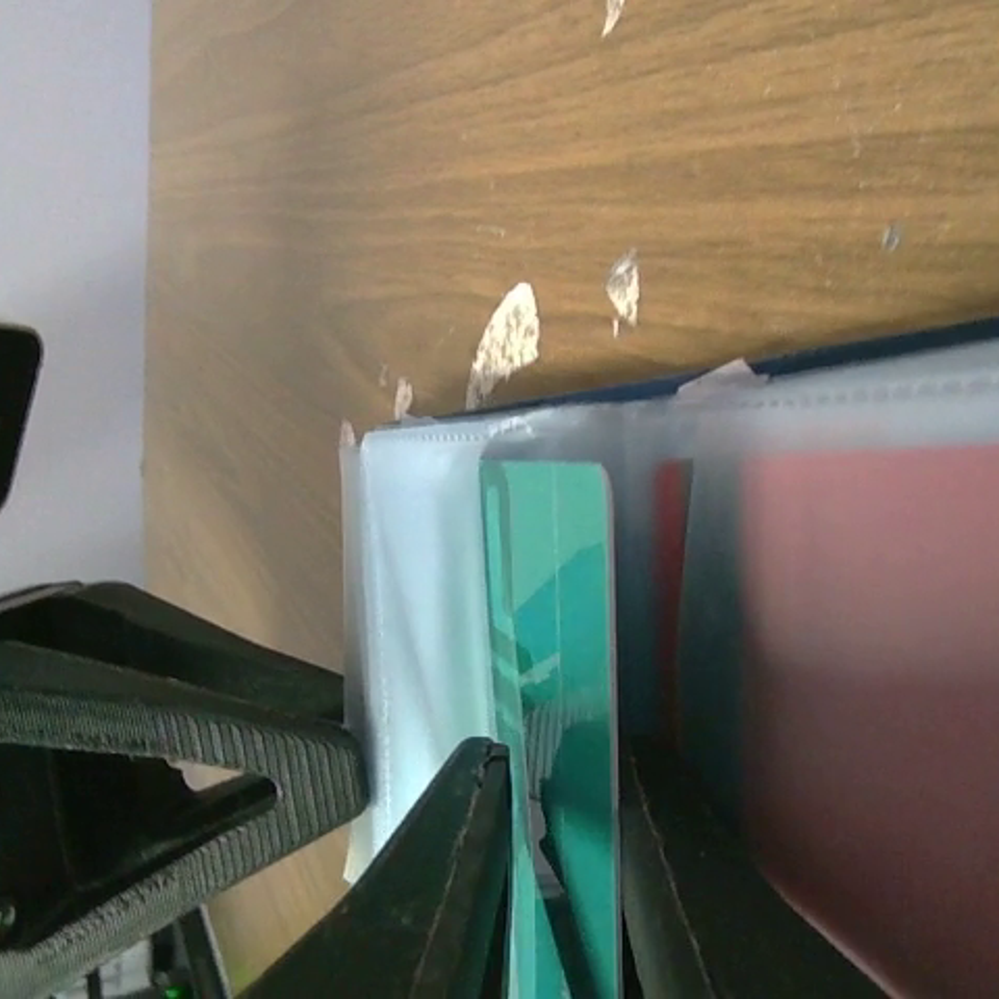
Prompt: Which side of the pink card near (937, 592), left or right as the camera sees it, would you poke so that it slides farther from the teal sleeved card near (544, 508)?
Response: Left.

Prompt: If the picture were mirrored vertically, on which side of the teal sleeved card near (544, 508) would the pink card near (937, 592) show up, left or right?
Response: Right.

